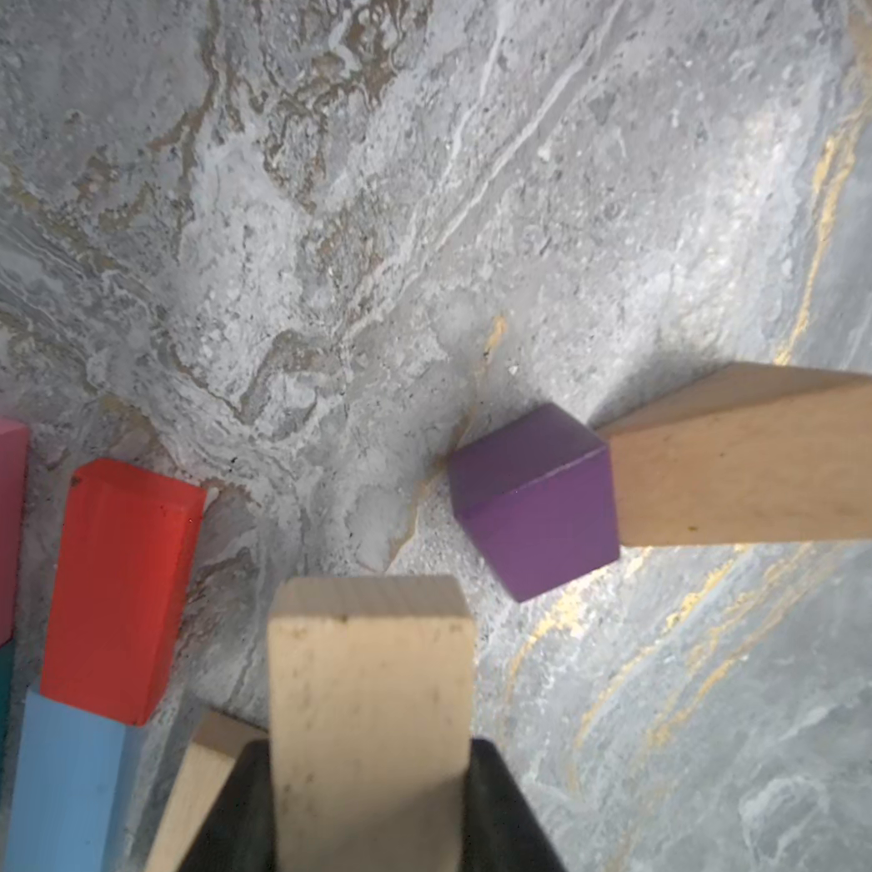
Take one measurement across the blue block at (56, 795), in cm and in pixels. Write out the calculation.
True span ≈ 3.1 cm
Endpoints: (14, 785), (123, 812)
Span in pixels = sqrt((123 - 14)^2 + (812 - 785)^2) = 112 px
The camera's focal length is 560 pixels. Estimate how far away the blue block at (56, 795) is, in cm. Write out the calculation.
Depth = focal length * true span / span in pixels = 560 * 3.1 / 112 = 15.5 cm
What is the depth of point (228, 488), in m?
0.145
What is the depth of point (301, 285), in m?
0.132
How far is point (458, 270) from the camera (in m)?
0.129
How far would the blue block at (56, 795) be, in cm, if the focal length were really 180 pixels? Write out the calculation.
Depth = focal length * true span / span in pixels = 180 * 3.1 / 112 = 5.0 cm
